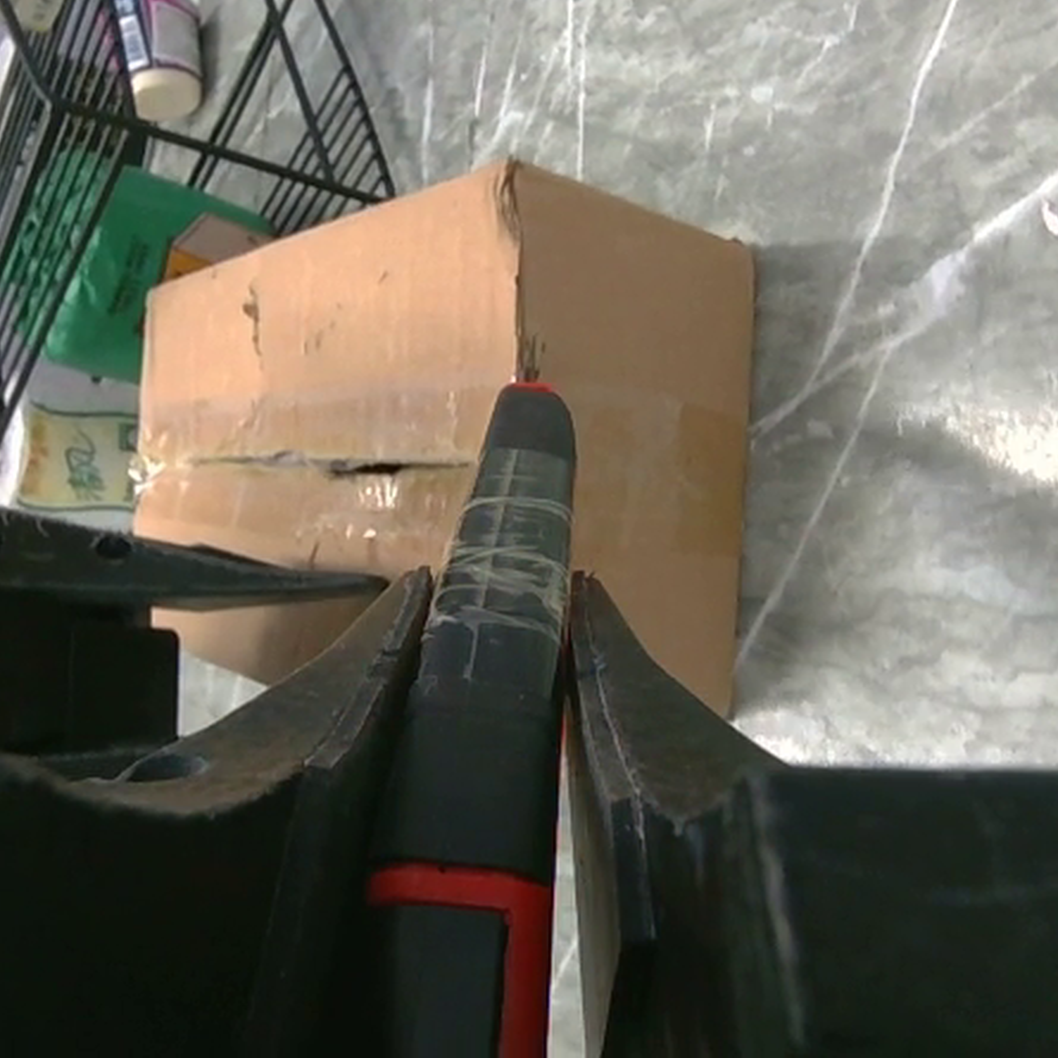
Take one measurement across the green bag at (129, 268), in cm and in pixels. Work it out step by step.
Physical size ≈ 10.9 cm
Edges: (89, 375), (163, 181)
Apparent size = √((163 − 89)² + (375 − 181)²) = 208 px
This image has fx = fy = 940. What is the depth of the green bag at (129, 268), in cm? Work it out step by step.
Distance = focal length × physical size / apparent size = 940 × 10.9 / 208 = 49.3 cm
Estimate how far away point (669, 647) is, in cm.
28.5
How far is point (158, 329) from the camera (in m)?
0.419
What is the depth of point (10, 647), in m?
0.254
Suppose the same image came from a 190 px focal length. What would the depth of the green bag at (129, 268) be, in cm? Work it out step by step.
Distance = focal length × physical size / apparent size = 190 × 10.9 / 208 = 10.0 cm
